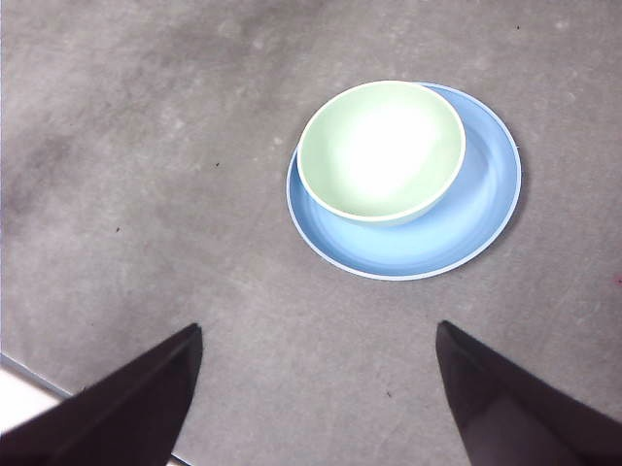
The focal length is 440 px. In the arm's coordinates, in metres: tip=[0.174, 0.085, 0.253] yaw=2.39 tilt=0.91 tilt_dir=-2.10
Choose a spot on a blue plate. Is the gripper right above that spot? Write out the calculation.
Blue plate: at (481, 218)
Going straight down, the gripper lands at: (403, 423)
Gap right in the picture ≈ 0.078 m
Gap up in the picture ≈ 0.155 m
Picture right, in the arm's axes = (cos(yaw), sin(yaw)) = (cos(2.39), sin(2.39)) = (-0.731, 0.683)
Picture up, in the arm's axes = (-sin(yaw), cos(yaw)) = (-0.683, -0.731)
Move = gap right × picture right + gap up × picture up = 0.078 × (-0.731, 0.683) + 0.155 × (-0.683, -0.731) = (-0.163, -0.060) m
New position = tip + move = (0.174, 0.085) + (-0.163, -0.060) = (0.011, 0.025) m
Distance to move = √((-0.163)² + (-0.060)²) = 0.174 m
Lined up (within 0.02 m)? 0.174 ≥ 0.02, so no
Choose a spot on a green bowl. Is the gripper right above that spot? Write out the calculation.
Green bowl: at (381, 149)
Going straight down, the gripper lands at: (403, 423)
Gap right in the picture ≈ 0.000 m
Gap up in the picture ≈ 0.241 m
Picture right, in the arm's axes = (cos(yaw), sin(yaw)) = (cos(2.39), sin(2.39)) = (-0.731, 0.683)
Picture up, in the arm's axes = (-sin(yaw), cos(yaw)) = (-0.683, -0.731)
Move = gap right × picture right + gap up × picture up = 0.000 × (-0.731, 0.683) + 0.241 × (-0.683, -0.731) = (-0.165, -0.176) m
New position = tip + move = (0.174, 0.085) + (-0.165, -0.176) = (0.009, -0.091) m
Distance to move = √((-0.165)² + (-0.176)²) = 0.241 m
Lined up (within 0.02 m)? 0.241 ≥ 0.02, so no
